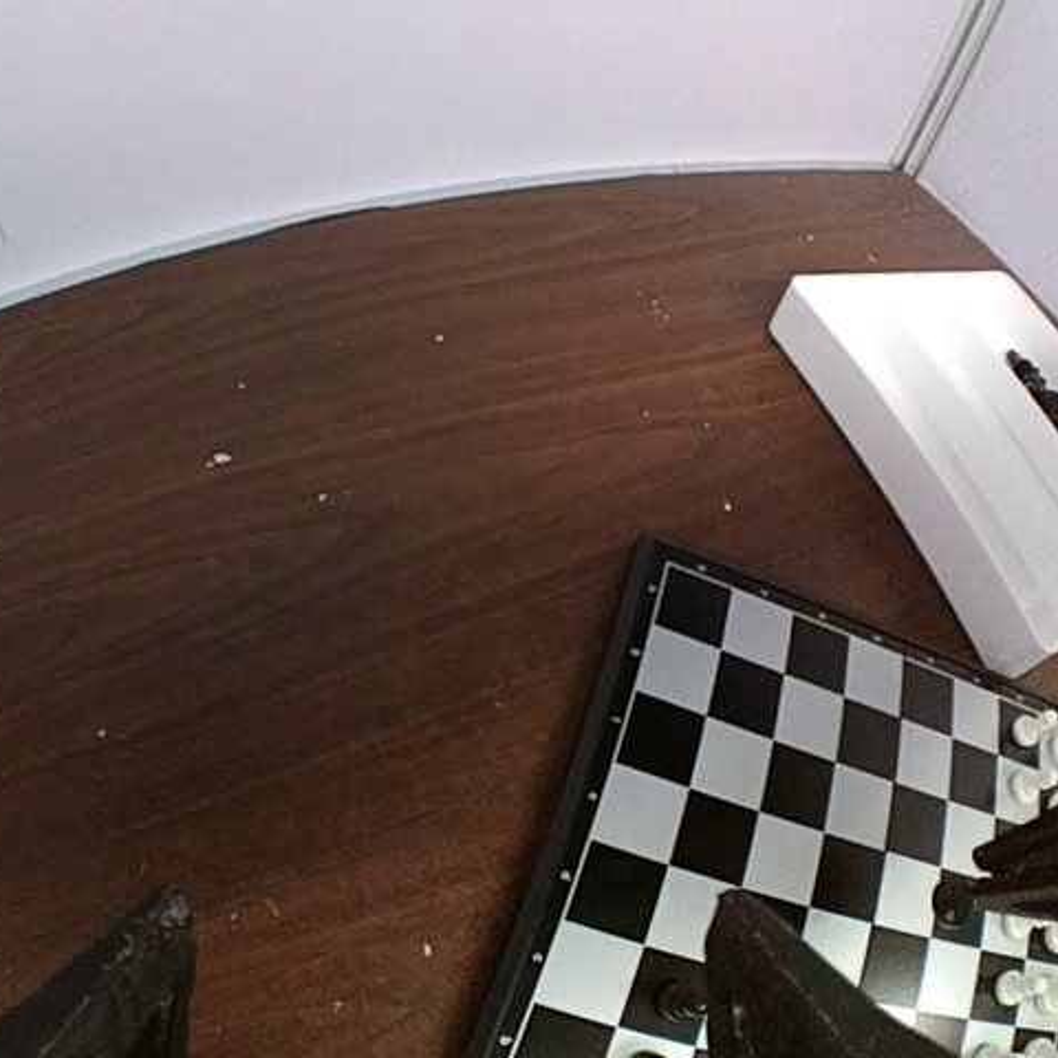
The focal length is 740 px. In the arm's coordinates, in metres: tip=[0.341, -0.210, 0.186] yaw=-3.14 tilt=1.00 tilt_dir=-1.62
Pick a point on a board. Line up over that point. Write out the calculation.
Board: pixel (781, 750)
Spot straight below the gripper: (410, 962)
Error right in the image: about 0.148 m
Error up in the image: about 0.077 m
Image right, in the arm's axes = (cos(yaw), sin(yaw)) = (cos(-3.14), sin(-3.14)) = (-1.000, -0.002)
Image up, in the arm's axes = (-sin(yaw), cos(yaw)) = (0.002, -1.000)
Move = error right * image right + error up * image up = 0.148 * (-1.000, -0.002) + 0.077 * (0.002, -1.000) = (-0.148, -0.077) m
New position = tip + move = (0.341, -0.210) + (-0.148, -0.077) = (0.193, -0.287) m
Length of the move = sqrt((-0.148)^2 + (-0.077)^2) = 0.167 m
Lined up before the move (within 0.02 m)? 0.167 >= 0.02, so no
